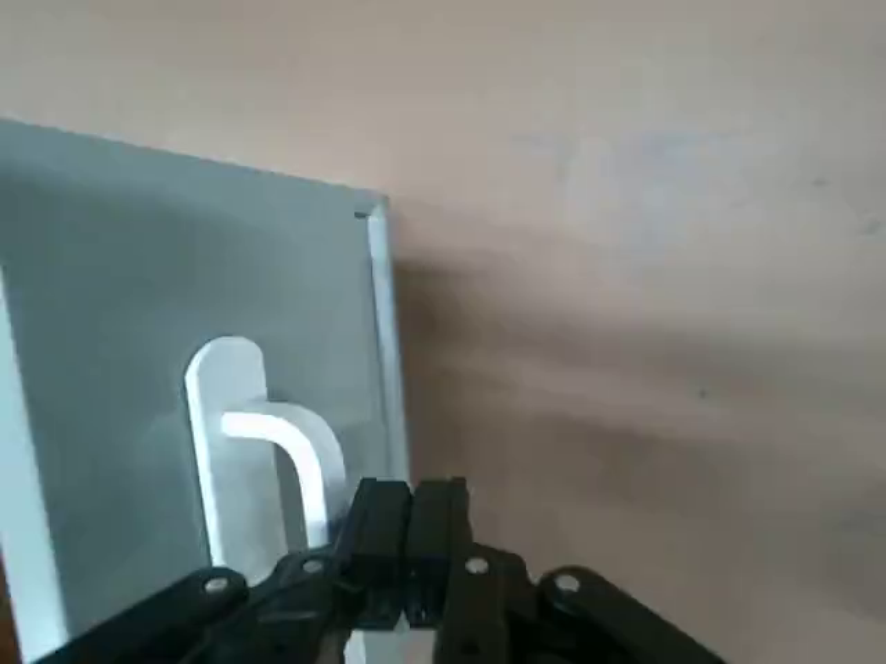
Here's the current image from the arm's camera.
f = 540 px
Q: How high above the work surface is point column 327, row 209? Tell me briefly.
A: Its height is 8.1 cm.
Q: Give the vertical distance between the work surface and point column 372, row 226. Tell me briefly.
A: Its height is 1.7 cm.
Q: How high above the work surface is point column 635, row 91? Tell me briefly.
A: Its height is 0.0 cm.
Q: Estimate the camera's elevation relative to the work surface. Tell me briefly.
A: It's 37.2 cm up.
